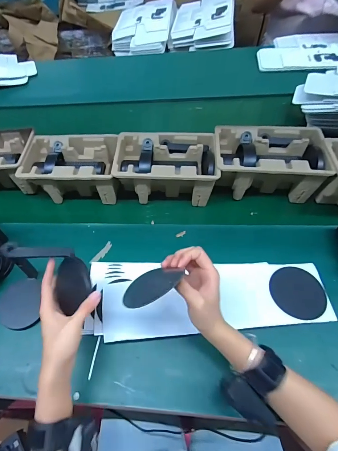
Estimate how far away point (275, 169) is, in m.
0.550
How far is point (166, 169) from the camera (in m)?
0.570
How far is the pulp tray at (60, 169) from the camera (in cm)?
65.3
